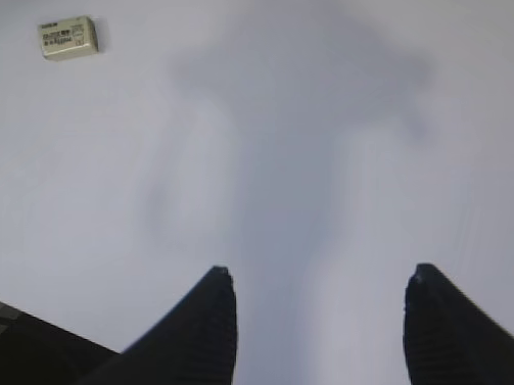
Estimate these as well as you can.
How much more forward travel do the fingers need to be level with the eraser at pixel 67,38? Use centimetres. 23.9 cm
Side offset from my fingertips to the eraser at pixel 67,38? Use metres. 0.156 m to the left
